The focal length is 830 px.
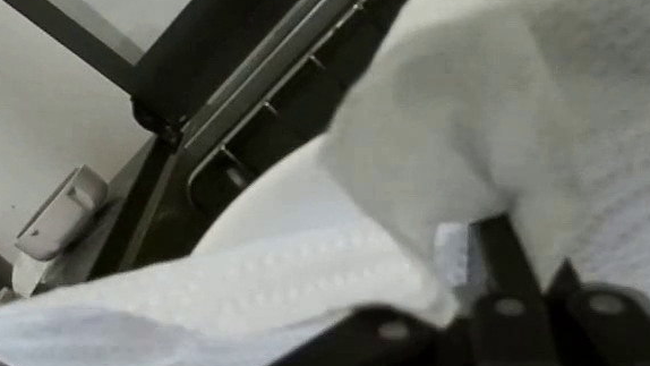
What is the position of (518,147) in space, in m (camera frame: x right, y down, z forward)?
(0.038, -0.007, 0.160)

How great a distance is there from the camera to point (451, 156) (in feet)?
0.542

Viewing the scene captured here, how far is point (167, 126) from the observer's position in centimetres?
35.8

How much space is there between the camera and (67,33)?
0.342m

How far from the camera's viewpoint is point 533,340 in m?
0.115

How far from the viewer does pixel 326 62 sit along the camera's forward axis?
283mm

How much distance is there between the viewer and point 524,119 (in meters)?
0.160

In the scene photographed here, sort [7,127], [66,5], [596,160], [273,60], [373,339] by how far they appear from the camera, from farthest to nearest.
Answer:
[7,127], [66,5], [273,60], [596,160], [373,339]

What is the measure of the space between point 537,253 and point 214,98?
22.5 cm

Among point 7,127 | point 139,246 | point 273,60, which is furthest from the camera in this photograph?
point 7,127

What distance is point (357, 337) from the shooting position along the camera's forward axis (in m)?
0.118

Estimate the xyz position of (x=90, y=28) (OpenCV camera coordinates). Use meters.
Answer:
(-0.097, -0.064, 0.347)

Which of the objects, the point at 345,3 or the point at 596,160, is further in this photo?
the point at 345,3

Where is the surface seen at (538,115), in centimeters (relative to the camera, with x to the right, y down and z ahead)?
(4.1, -1.3, 15.9)

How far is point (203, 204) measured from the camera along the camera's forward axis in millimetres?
308

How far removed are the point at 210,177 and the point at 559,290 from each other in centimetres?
18.9

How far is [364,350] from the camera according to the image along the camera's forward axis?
11.4 cm

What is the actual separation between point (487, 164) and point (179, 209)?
0.165m

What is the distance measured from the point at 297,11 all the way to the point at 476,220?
0.187 metres

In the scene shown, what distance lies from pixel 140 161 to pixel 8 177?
0.102m

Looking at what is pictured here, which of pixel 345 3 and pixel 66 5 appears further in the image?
pixel 66 5

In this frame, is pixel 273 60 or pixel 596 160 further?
pixel 273 60

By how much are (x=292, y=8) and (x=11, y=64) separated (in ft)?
0.461
